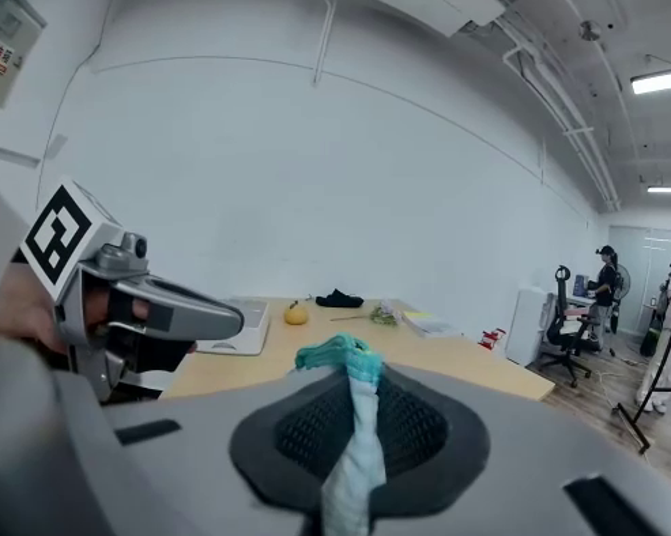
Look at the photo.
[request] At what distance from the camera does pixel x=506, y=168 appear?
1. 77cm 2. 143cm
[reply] 2.
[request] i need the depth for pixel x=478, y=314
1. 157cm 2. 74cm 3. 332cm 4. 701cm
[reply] 1.
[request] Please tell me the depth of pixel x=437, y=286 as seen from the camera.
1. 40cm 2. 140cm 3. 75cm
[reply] 2.
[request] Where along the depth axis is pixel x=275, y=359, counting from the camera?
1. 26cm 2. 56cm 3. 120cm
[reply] 2.
